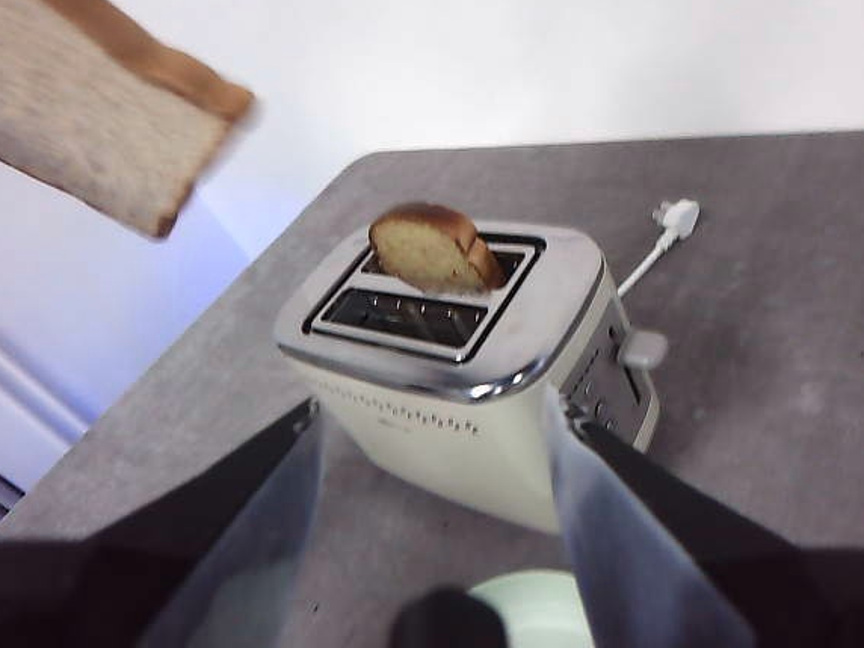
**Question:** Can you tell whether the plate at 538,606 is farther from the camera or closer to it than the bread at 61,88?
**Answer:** Farther

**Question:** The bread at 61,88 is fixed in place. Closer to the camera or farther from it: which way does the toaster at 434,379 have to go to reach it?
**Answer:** Closer

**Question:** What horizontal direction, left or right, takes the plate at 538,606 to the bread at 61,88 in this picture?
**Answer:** Left

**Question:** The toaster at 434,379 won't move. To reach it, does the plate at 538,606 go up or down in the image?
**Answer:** Up

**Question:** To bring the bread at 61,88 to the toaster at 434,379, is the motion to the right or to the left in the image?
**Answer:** Right

